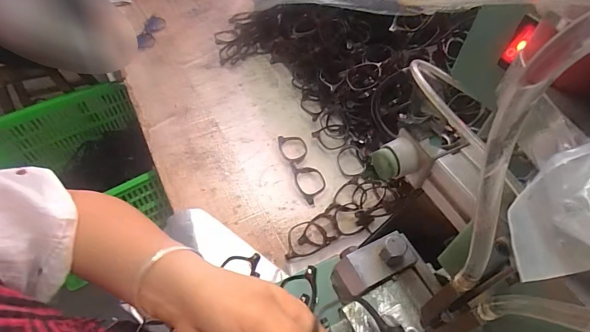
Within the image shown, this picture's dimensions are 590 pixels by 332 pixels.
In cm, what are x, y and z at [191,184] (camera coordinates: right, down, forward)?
(-17.7, 3.3, 59.0)

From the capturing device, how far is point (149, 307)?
272 mm

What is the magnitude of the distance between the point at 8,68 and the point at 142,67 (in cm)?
68.8

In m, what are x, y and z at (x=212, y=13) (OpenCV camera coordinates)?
(-0.235, -0.435, 0.984)

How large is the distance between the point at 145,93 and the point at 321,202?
0.447 m

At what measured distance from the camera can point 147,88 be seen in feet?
2.441

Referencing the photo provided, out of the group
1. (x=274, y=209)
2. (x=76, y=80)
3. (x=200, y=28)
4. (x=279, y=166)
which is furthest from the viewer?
(x=76, y=80)

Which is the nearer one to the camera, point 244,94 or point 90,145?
point 244,94

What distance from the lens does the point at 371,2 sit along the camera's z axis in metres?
0.602

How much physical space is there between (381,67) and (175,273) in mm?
473

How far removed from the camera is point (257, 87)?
2.573ft

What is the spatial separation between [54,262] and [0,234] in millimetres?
59

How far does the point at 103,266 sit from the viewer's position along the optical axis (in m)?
0.317

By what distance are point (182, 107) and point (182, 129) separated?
2.48 inches

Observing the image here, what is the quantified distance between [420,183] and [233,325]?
0.488 ft

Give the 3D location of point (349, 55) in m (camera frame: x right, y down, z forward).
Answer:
(0.103, -0.207, 0.642)

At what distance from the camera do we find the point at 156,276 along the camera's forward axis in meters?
0.267

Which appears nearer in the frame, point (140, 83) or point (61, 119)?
point (140, 83)

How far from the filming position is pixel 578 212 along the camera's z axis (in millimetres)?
102

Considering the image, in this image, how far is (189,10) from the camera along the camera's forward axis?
981mm

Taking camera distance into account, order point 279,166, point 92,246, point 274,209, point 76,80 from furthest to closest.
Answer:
1. point 76,80
2. point 279,166
3. point 274,209
4. point 92,246

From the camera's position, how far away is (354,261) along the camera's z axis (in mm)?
298

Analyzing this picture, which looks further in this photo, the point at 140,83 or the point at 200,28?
the point at 200,28
